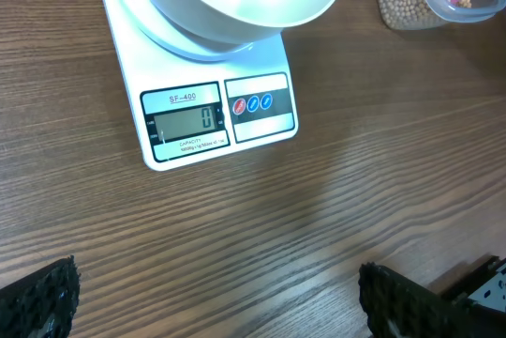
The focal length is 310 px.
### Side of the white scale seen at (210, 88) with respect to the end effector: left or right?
Left.

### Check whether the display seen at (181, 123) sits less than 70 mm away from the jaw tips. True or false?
False.

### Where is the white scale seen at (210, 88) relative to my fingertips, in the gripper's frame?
Left: 13 mm, then up: 22 mm, then forward: 185 mm.

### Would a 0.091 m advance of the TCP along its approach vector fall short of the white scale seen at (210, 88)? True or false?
True.

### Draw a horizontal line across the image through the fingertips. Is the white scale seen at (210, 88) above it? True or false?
True.

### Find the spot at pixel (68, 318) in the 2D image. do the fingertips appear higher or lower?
Higher.

